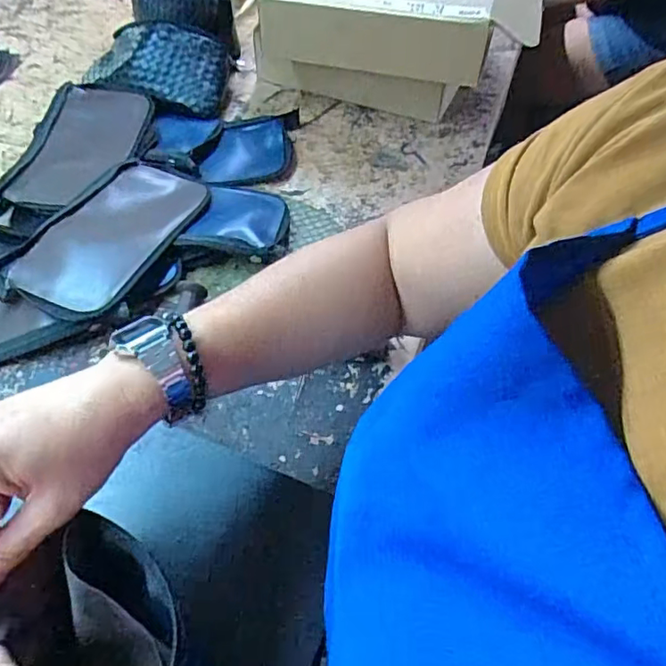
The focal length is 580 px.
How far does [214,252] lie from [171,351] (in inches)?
10.41

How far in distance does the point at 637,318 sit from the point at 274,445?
33.1cm

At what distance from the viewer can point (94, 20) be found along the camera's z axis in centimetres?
95.8

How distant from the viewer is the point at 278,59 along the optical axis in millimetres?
723

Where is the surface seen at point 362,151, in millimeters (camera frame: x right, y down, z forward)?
(37, -230, 724)

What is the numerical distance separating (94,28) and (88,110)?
0.349m

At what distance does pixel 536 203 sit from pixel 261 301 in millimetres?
164

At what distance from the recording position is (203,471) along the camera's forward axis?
0.431 m

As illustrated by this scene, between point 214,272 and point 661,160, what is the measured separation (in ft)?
1.437

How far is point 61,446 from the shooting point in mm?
288

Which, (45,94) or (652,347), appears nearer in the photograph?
(652,347)

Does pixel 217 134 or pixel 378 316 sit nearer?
pixel 378 316

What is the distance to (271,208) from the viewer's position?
633mm

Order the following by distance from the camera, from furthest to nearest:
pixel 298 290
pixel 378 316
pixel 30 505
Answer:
pixel 378 316, pixel 298 290, pixel 30 505

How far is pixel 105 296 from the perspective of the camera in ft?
1.694

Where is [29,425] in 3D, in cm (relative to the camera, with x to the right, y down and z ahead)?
(-15.0, 4.6, 28.3)

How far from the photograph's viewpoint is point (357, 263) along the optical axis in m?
0.377

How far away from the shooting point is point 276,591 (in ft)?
1.361

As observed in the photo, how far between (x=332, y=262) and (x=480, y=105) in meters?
0.549

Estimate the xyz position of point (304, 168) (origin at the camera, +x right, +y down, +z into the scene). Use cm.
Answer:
(-3.5, -20.1, 69.4)

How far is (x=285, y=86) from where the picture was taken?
81.5 cm

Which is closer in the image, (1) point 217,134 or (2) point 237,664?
(2) point 237,664

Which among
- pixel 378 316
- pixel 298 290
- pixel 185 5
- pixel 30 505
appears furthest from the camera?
pixel 185 5
